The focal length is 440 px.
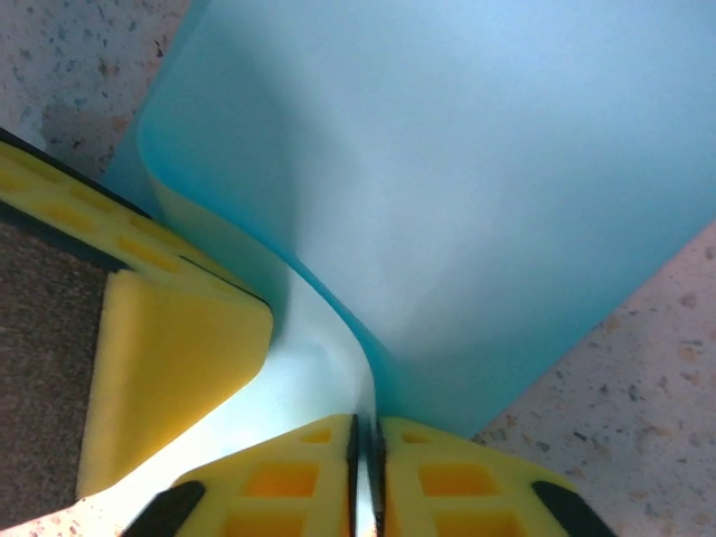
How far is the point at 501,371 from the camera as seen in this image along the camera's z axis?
83mm

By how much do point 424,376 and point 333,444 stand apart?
0.023 m

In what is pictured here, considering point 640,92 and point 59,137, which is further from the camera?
point 59,137

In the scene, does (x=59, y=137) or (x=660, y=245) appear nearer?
(x=660, y=245)

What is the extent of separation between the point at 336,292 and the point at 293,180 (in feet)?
0.080

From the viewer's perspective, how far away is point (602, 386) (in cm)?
7.8

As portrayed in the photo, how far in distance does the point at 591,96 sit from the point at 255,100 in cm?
6.2

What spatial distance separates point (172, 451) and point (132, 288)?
73 mm

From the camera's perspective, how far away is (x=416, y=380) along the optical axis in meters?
0.088

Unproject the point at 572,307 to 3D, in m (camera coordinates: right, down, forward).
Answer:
(0.038, 0.006, 0.077)

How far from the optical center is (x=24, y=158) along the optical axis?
0.254 ft

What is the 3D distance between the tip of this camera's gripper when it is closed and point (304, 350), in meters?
0.022

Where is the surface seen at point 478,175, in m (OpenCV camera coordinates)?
(0.021, -0.018, 0.078)

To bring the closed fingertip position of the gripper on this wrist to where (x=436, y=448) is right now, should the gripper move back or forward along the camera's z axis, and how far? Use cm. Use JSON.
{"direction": "back", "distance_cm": 2.1}

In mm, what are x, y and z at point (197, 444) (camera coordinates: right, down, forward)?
(-40, 43, 108)

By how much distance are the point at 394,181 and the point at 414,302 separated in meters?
0.024

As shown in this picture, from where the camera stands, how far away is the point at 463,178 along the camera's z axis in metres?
0.079

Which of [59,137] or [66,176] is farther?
[59,137]

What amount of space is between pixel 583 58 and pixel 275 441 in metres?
0.082

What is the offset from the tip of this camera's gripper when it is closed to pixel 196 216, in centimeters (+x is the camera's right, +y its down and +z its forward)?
(-3.8, -4.7, 0.4)

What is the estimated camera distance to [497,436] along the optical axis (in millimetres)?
85

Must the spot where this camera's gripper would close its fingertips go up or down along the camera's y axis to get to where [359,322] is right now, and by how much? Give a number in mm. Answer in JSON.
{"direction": "up", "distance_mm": 24}

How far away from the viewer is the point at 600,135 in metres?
0.071

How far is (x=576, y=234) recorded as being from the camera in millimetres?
75

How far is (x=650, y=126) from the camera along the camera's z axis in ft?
0.227
